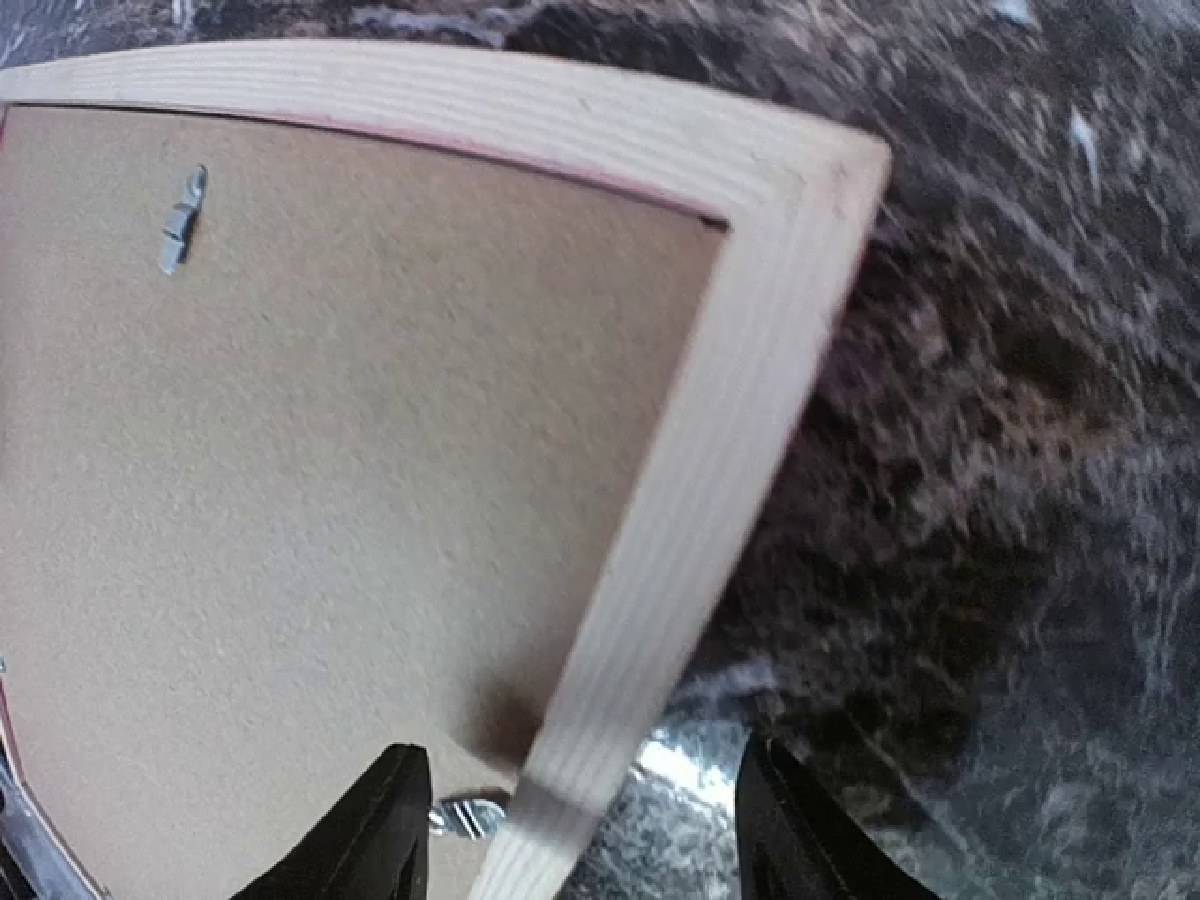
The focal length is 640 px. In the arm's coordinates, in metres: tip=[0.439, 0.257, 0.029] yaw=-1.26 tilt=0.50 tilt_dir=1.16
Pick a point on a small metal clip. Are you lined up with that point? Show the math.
Small metal clip: pixel (177, 235)
Going straight down, the gripper lands at: (585, 777)
Gap right in the image: about -0.094 m
Gap up in the image: about 0.096 m
Image right, in the arm's axes = (cos(yaw), sin(yaw)) = (cos(-1.26), sin(-1.26)) = (0.306, -0.952)
Image up, in the arm's axes = (-sin(yaw), cos(yaw)) = (0.952, 0.306)
Move = gap right * image right + gap up * image up = -0.094 * (0.306, -0.952) + 0.096 * (0.952, 0.306) = (0.063, 0.119) m
Goal = tip + move = (0.439, 0.257) + (0.063, 0.119) = (0.502, 0.376) m
Length of the move = sqrt(0.063^2 + 0.119^2) = 0.135 m
Lined up (within 0.02 m)? 0.135 >= 0.02, so no
